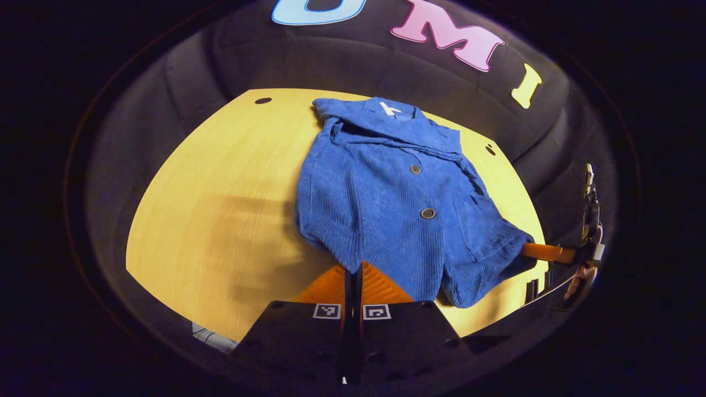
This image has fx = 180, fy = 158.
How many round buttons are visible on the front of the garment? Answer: Two buttons.
The blue garment near (386, 204) is how far from the camera? No need to be exact. Answer: 0.25 m
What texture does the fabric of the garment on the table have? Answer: The fabric has a ribbed texture resembling corduroy.
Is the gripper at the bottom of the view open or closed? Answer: The gripper appears to be closed.
